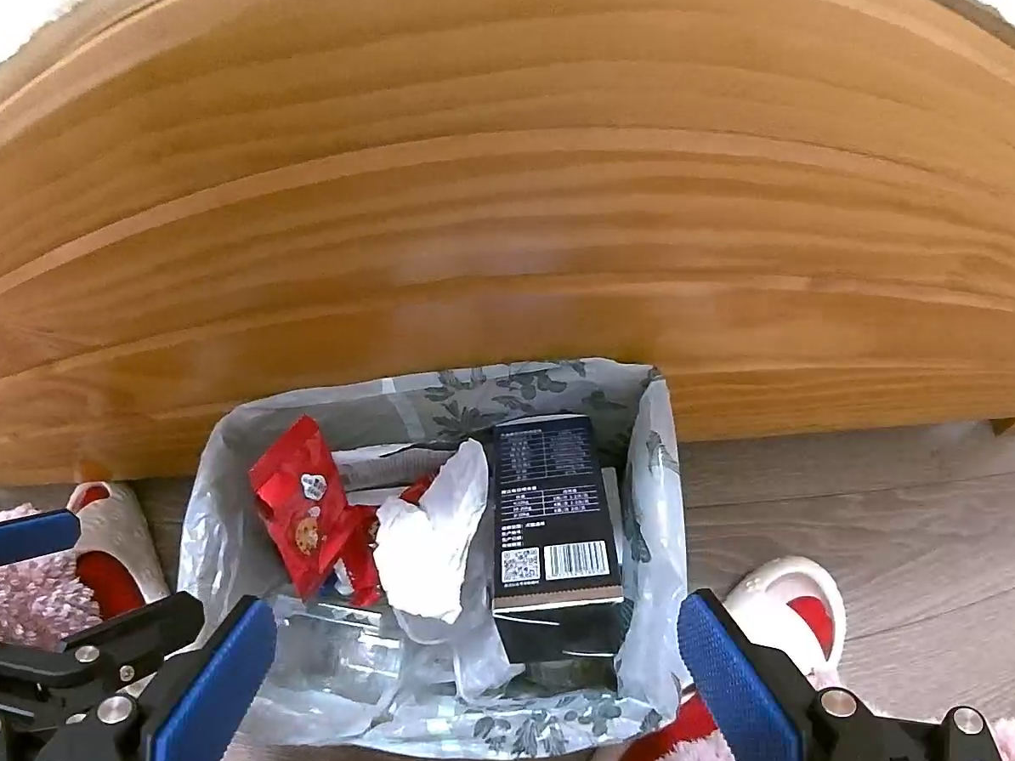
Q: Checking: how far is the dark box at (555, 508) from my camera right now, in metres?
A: That's 0.256m.
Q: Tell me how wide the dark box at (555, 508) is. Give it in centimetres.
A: Just about 5.7cm.
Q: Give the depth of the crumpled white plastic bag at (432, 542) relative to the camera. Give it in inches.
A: That's 10.8in.
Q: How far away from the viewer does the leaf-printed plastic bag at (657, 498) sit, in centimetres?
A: The leaf-printed plastic bag at (657, 498) sits about 24.1cm away.
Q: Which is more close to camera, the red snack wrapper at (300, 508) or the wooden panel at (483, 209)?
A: the wooden panel
